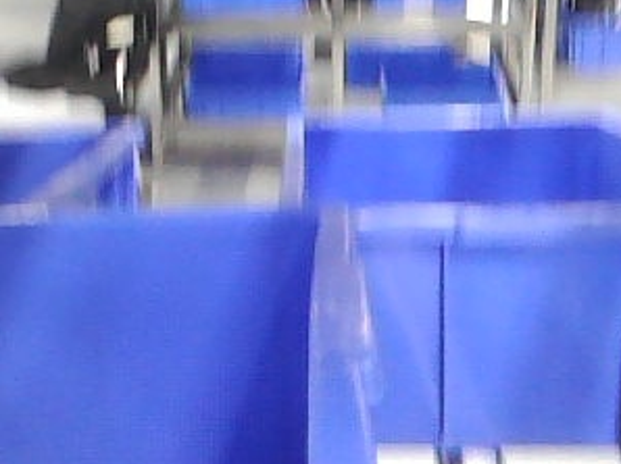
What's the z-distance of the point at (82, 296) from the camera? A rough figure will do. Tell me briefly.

58 centimeters, roughly.

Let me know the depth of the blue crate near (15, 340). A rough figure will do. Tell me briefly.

Roughly 59 centimeters.

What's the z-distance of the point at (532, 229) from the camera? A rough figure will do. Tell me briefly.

Depth: 68 centimeters.

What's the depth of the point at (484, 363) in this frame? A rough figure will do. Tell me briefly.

Close to 70 centimeters.

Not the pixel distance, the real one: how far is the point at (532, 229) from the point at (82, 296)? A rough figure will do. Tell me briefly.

29 centimeters

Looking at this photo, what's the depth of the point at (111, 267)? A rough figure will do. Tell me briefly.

I'd estimate 57 centimeters.

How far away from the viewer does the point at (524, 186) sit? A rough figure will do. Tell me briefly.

It's roughly 107 centimeters from the lens.

